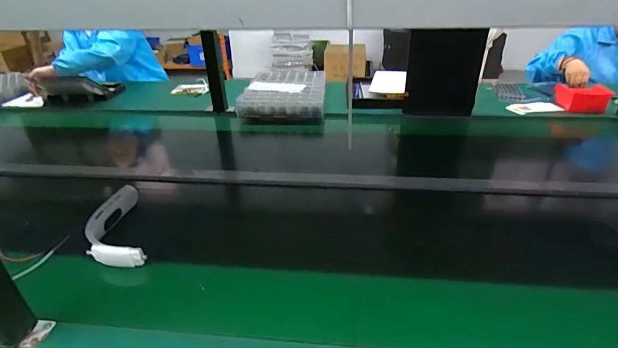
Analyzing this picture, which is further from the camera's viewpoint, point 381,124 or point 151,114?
point 151,114

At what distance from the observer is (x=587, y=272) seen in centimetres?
67.3

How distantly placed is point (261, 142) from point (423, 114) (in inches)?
23.26

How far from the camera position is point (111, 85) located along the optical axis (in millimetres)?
1498

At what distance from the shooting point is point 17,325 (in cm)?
49.4

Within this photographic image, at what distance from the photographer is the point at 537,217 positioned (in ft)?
2.502

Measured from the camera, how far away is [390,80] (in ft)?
4.589

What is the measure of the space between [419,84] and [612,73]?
1.146 m

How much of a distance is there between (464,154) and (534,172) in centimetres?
30.3

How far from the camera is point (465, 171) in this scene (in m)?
1.344

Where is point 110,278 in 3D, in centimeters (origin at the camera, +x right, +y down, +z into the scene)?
(-35.2, 18.4, 63.1)

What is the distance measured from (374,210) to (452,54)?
2.213ft

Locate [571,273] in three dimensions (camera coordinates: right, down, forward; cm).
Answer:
(51.4, 19.4, 69.8)

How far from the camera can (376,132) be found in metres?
1.283

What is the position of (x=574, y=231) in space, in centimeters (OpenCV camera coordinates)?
(52.2, 11.3, 70.2)

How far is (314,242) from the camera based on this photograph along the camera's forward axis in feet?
5.164

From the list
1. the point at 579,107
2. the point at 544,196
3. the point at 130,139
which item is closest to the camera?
the point at 544,196

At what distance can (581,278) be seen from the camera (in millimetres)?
683

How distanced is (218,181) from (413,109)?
72.0cm

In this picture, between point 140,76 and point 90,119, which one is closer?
point 90,119

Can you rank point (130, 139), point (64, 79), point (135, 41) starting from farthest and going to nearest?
point (130, 139), point (135, 41), point (64, 79)

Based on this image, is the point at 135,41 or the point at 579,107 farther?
the point at 135,41

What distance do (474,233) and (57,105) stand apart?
1.565 m
